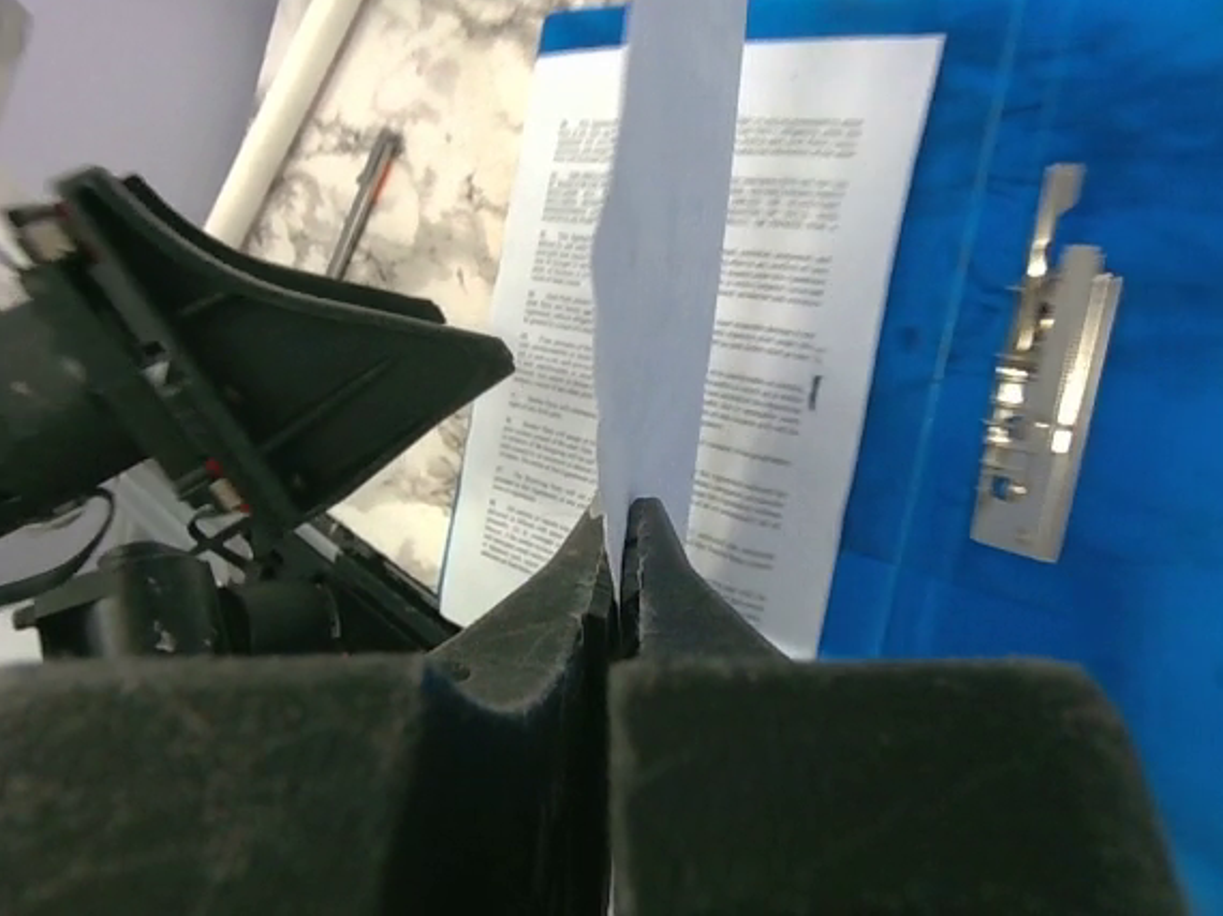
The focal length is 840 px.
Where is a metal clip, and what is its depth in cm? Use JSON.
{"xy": [1050, 367], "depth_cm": 28.8}
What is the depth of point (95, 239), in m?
0.191
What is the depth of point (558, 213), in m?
0.423
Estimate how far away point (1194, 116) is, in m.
0.276
